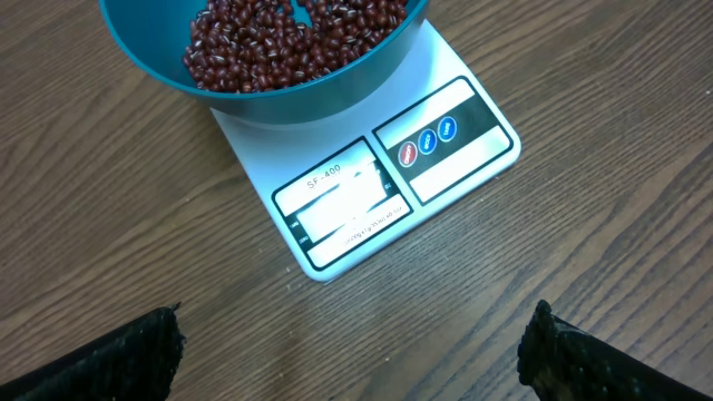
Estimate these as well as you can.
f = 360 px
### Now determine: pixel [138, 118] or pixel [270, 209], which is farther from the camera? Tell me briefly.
pixel [138, 118]

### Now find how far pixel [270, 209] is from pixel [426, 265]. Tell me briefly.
roughly 9.9cm

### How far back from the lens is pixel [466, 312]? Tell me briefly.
Close to 20.9cm.

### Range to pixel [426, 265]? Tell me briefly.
It's roughly 21.7cm from the lens.

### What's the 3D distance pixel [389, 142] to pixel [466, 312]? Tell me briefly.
Looks like 11.0cm.

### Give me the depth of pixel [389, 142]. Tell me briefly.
It's roughly 21.9cm from the lens.

